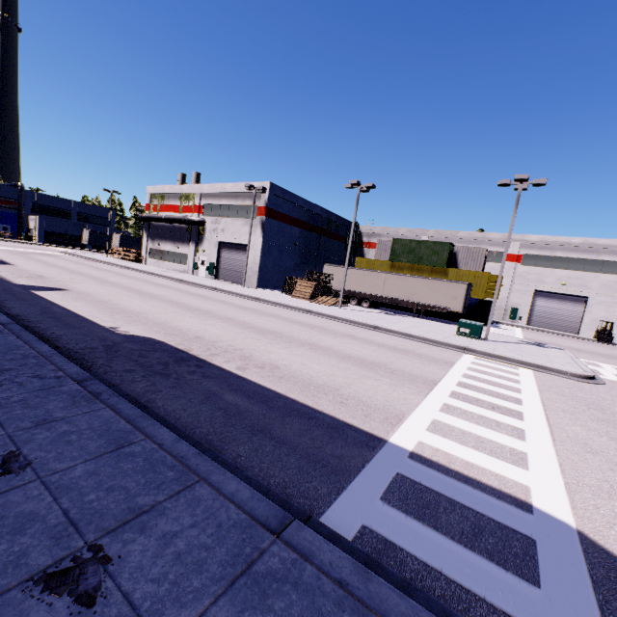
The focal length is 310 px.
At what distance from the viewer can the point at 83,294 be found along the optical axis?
16.2m

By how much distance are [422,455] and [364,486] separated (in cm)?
167

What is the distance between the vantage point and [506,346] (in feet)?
61.2

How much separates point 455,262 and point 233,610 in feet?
122

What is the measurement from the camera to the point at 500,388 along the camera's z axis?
10.8 m

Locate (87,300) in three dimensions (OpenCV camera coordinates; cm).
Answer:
(-1068, -40, 1489)

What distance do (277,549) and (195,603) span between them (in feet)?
2.78

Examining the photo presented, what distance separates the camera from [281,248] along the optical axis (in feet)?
116

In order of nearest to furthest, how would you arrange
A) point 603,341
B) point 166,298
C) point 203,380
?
point 203,380 → point 166,298 → point 603,341

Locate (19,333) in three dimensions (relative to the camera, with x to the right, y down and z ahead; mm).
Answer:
(-7583, 646, 8102)

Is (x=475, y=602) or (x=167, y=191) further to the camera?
(x=167, y=191)

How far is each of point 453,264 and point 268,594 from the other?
3692 centimetres

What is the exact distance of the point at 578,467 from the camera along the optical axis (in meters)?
6.16

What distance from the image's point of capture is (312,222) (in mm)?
39250

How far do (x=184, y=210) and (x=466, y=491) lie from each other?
4211 cm

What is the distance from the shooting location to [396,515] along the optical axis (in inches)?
163

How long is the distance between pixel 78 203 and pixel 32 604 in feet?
288

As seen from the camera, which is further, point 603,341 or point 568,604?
point 603,341

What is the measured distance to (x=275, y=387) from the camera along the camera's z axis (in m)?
7.86

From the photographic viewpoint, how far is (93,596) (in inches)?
96.6

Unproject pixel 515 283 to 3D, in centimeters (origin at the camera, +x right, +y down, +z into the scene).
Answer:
(2589, -308, 3862)

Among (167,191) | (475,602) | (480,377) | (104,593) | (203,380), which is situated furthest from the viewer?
(167,191)

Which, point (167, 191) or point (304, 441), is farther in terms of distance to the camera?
point (167, 191)
